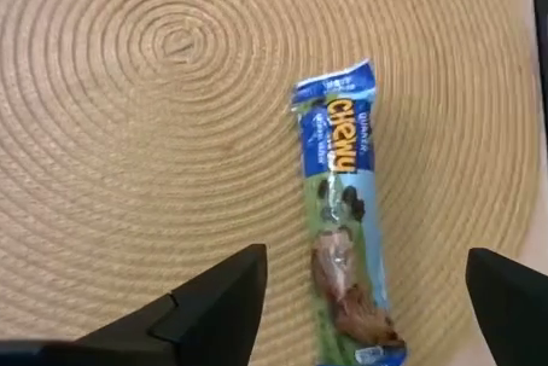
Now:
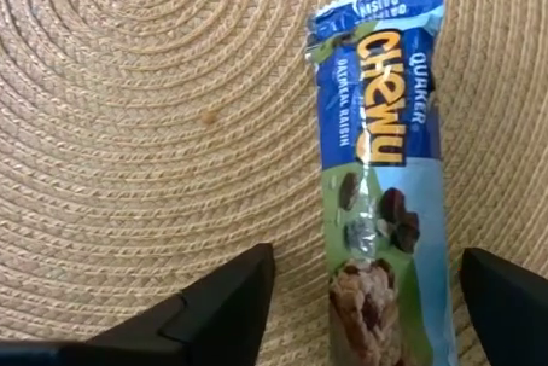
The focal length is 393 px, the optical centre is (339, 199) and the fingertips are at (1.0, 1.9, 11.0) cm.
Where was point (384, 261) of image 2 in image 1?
[346, 226]
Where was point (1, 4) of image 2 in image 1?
[84, 63]
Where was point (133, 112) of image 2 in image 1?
[176, 140]
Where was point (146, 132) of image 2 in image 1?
[184, 153]
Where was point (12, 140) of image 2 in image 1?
[88, 154]
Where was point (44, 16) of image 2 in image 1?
[114, 73]
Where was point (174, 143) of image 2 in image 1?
[203, 160]
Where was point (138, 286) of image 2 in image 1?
[177, 255]
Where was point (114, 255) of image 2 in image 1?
[160, 233]
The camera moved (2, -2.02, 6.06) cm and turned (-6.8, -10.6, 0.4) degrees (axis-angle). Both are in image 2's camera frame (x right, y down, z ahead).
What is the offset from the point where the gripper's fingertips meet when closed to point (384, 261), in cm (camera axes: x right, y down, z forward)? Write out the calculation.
Match in image 1: (346, 226)
Lens distortion: small
Corrected for the turn = (346, 226) rotated by (6.8, 10.6, -0.4) degrees = (420, 179)
Shift in y = 179 − 261 = -82 px
Pixels from centre = 179 − 199 = -20 px
Depth = (focal length × move down − pixels from centre × move ahead) / shift = (393 × (-2.02) − (-20) × 6.06) / (-82) = (-793.86 − (-121.2)) / (-82) = -672.66 / (-82) = 8.2 cm
Right of the camera = (x − centre x) × depth / focal length = (384 − 339) × 8.2 / 393 = 0.9 cm
Down from the camera = (y − centre y) × depth / focal length = (261 − 199) × 8.2 / 393 = 1.3 cm
Offset = (right, down, depth) − fingertips = (0.9, 1.3, 8.2) − (1.0, 1.9, 11.0) = (-0.1, -0.6, -2.8) cm
If I closed now, would that point be between the fingertips? maybe
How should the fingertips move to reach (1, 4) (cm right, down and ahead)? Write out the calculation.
Match in image 1: (84, 63)
Lens distortion: small
Corrected for the turn = (84, 63) rotated by (6.8, 10.6, -0.4) degrees = (167, 26)
Shift in x = 167 − 1 = 166 px
Pixels from centre = 167 − 339 = -172 px
Depth = (focal length × move right − pixels from centre × move ahead) / shift = (393 × 2 − (-172) × 6.06) / 166 = (786 − (-1042.32)) / 166 = 1828.32 / 166 = 11.0 cm
Right of the camera = (x − centre x) × depth / focal length = (1 − 339) × 11.0 / 393 = -9.5 cm
Down from the camera = (y − centre y) × depth / focal length = (4 − 199) × 11.0 / 393 = -5.5 cm
Offset = (right, down, depth) − fingertips = (-9.5, -5.5, 11.0) − (1.0, 1.9, 11.0) = (-10.5, -7.4, 0.0) cm
If I closed now, would that point be between the fingertips? no
